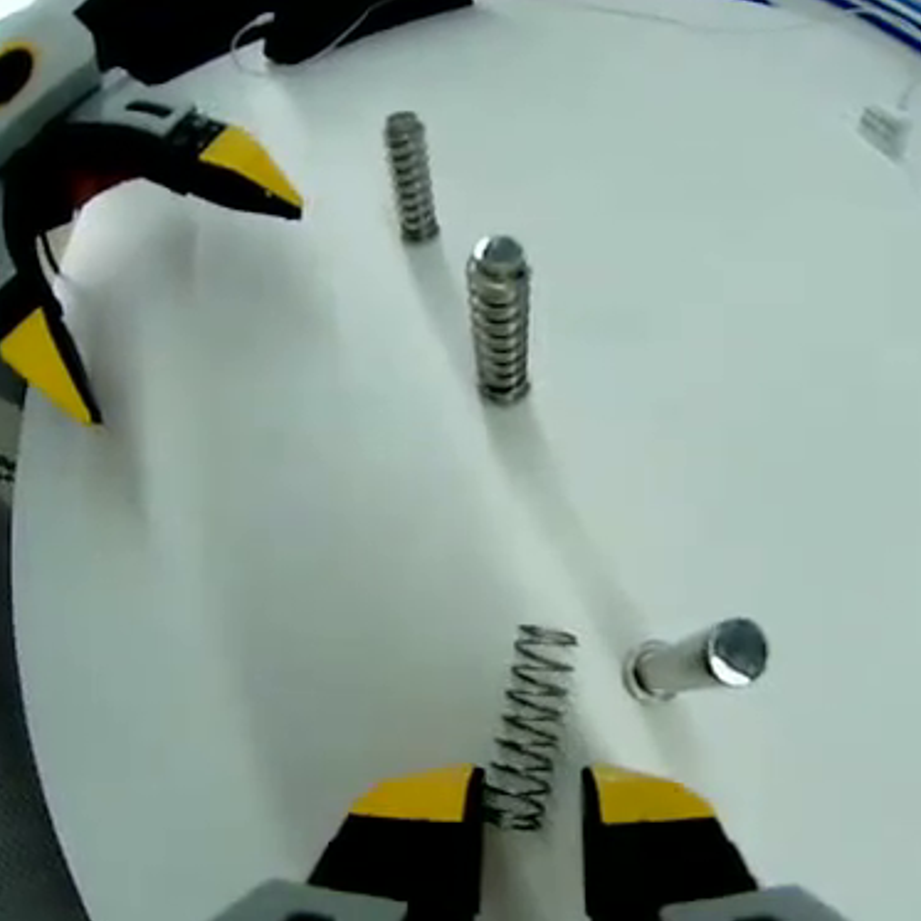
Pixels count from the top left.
In a mirror-image copy of the picture, is the spring farther right than the bare pin?
a: no b: yes
b
Which side of the frame, left or right, is free of the bare pin?
a: left b: right
a
If the true camera distance of the bare pin were mistakenly recorded as the distance of the spring, would the recorded value for the spring be too low or too high?
a: too low b: too high
a
